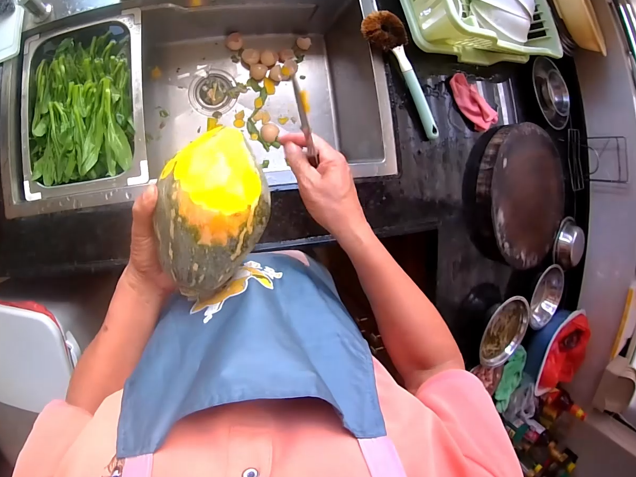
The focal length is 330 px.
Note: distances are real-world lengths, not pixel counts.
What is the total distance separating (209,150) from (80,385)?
0.319m

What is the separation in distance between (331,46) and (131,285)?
70.9cm

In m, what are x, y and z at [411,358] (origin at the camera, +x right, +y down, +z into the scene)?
(0.122, 0.152, 0.383)

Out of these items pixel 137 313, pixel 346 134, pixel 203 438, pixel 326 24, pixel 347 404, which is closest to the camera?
pixel 203 438

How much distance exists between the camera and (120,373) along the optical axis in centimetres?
30.6

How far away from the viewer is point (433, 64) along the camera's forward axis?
1.850 ft

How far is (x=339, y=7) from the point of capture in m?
0.575

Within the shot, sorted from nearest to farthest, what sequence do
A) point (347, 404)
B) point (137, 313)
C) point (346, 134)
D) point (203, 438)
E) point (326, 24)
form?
point (203, 438)
point (347, 404)
point (137, 313)
point (326, 24)
point (346, 134)

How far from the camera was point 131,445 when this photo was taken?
171 mm

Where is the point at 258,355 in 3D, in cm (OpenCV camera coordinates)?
(-4.0, 8.4, 21.9)

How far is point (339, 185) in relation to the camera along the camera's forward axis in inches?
14.38

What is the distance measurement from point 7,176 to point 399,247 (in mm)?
882

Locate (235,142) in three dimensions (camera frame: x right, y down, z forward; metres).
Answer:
(-0.077, -0.091, 0.290)

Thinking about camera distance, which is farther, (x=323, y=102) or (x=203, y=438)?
(x=323, y=102)

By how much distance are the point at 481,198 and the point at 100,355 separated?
2.405 feet

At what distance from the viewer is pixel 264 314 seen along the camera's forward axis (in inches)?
11.00

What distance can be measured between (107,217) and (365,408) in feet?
1.582

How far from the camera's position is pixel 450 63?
0.584 meters

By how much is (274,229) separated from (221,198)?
0.263m

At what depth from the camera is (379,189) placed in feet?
1.894

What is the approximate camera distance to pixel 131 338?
325 mm

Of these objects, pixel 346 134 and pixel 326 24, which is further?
pixel 346 134
